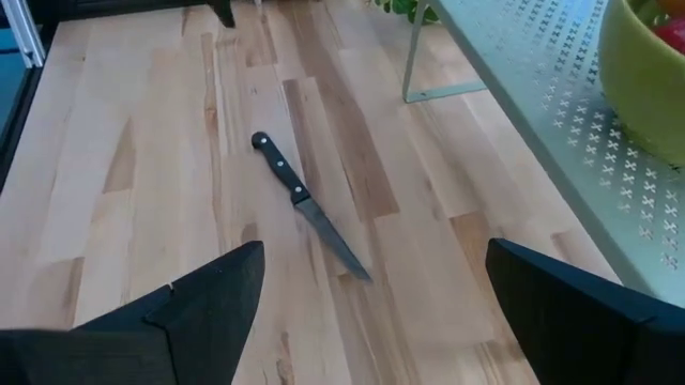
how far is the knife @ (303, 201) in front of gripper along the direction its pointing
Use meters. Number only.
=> 0.235
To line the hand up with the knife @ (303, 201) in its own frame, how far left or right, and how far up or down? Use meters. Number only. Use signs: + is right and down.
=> (-0.058, 0.077)
